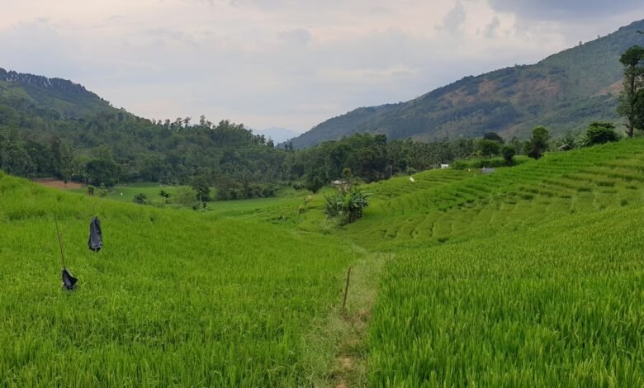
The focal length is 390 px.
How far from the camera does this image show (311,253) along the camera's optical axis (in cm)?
1280

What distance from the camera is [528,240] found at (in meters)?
10.9

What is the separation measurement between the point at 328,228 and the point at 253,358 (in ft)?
87.4

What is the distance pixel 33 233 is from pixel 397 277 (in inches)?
322

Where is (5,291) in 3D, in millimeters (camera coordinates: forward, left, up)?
(5074, 4116, -1272)

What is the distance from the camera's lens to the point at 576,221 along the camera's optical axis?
12375mm

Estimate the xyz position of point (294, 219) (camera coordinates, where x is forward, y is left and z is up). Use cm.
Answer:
(4259, 302, -275)

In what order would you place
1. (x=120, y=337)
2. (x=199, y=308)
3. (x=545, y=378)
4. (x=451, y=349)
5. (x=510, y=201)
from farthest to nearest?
(x=510, y=201) > (x=199, y=308) > (x=120, y=337) > (x=451, y=349) > (x=545, y=378)

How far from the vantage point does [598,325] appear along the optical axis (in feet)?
11.4

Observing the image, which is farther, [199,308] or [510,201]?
[510,201]

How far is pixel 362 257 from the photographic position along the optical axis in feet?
41.8

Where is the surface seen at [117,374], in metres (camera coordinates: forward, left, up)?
(3.04, 1.59, -1.41)

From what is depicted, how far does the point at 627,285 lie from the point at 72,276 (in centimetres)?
695

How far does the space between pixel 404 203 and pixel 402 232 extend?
431 inches

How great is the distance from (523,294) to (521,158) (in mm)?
54911

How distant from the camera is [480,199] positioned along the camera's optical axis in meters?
25.9

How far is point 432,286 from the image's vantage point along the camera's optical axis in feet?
17.8

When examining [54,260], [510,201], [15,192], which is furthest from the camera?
[510,201]

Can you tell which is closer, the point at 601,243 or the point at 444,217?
the point at 601,243

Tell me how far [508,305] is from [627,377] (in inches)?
65.4

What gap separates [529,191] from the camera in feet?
77.4

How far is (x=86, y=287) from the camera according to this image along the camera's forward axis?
221 inches
